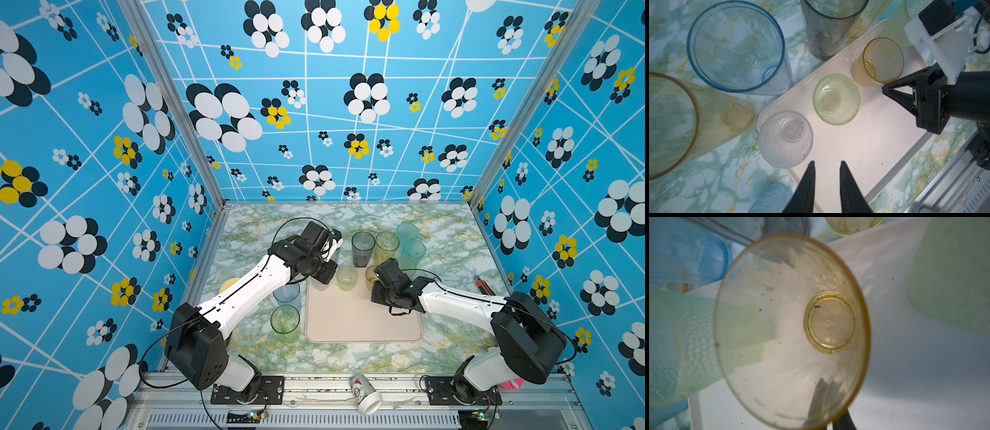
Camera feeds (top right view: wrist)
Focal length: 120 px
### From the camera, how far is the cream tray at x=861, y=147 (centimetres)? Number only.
25.9

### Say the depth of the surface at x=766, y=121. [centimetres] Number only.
16.2

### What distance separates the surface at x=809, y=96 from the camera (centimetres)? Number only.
25.2

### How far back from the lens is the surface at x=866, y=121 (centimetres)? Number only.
26.6

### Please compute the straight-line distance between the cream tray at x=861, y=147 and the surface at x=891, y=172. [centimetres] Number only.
8.4

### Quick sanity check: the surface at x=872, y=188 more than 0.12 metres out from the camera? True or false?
true

